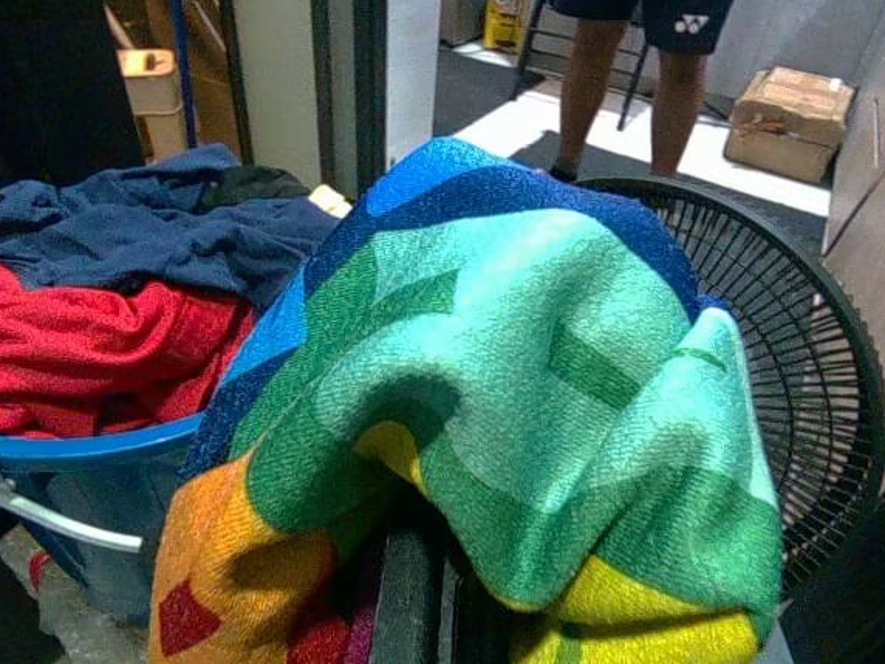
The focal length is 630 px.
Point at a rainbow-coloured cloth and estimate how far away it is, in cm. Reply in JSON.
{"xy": [497, 342], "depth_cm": 6.3}
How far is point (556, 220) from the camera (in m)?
0.069
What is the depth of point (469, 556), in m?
0.066
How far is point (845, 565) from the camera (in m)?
0.389
